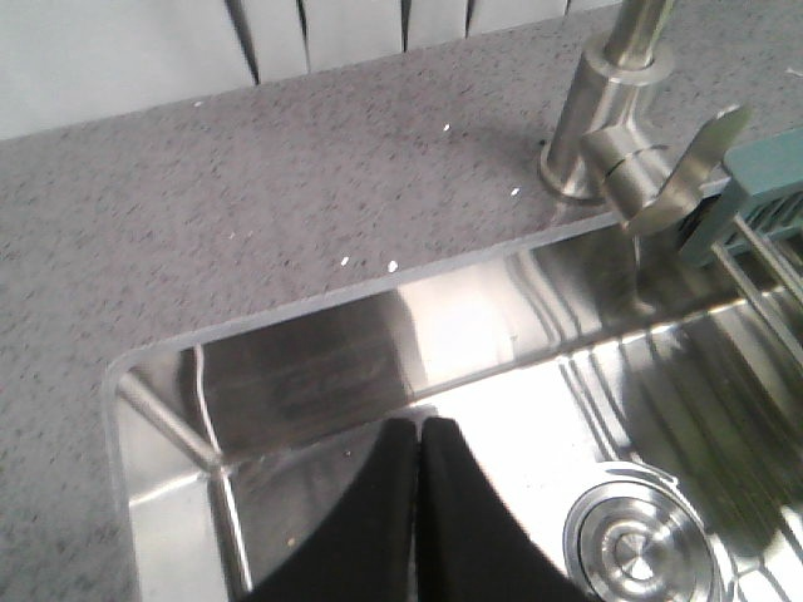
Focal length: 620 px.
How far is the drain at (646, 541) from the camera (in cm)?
45.0
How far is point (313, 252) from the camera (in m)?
0.345
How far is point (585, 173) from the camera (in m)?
0.359
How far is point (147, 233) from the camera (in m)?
0.353
